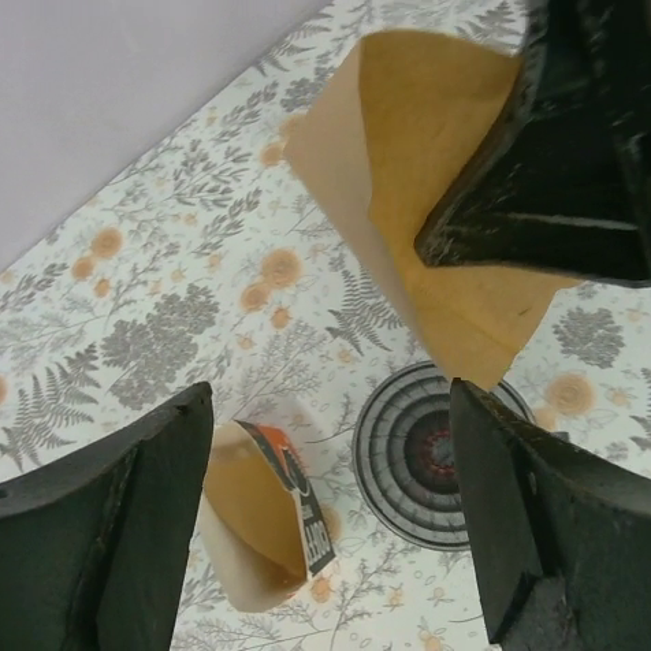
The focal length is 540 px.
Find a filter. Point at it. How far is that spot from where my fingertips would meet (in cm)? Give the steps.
Where the fingertips would meet: at (329, 395), depth ≈ 14.9 cm
Filter: at (402, 446), depth ≈ 34.8 cm
Forward = object depth - fingertip depth = 34.8 - 14.9 = 19.9 cm
Right of the fingertips ≈ 4.5 cm
Down from the fingertips ≈ 6.0 cm
Total distance = sqrt(forward^2 + right^2 + down^2) = sqrt(19.9^2 + 4.5^2 + 6.0^2) = 21.3 cm
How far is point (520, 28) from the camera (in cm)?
60.0
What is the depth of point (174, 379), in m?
0.57
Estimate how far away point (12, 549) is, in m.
0.06
